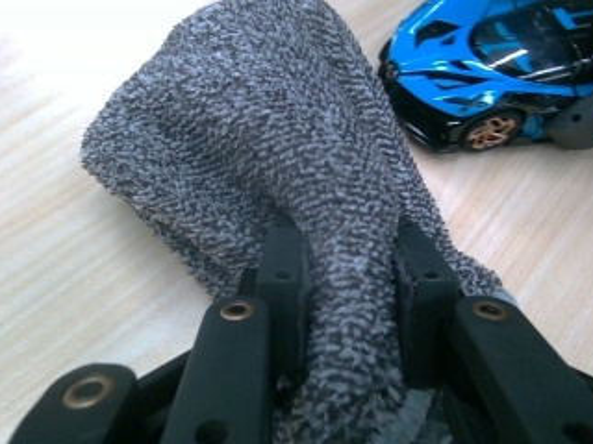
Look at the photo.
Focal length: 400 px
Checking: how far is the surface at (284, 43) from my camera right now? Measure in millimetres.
~104 mm
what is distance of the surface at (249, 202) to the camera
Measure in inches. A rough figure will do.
~4 in
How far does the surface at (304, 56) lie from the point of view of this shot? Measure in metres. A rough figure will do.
~0.10 m
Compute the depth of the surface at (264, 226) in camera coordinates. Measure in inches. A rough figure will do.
~4 in
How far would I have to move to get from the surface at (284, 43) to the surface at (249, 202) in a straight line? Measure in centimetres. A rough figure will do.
~4 cm
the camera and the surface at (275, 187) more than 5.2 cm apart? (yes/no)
yes
